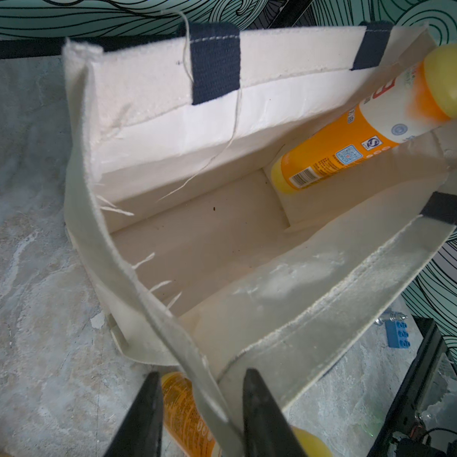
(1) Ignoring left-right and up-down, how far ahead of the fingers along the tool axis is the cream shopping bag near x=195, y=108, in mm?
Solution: About 91 millimetres along the axis.
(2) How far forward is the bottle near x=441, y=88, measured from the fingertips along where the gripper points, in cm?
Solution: Approximately 15.5 centimetres.
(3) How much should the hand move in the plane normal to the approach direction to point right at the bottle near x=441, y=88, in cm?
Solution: You'd move 18.2 centimetres right and 9.3 centimetres up.
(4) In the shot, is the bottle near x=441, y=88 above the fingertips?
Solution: Yes.
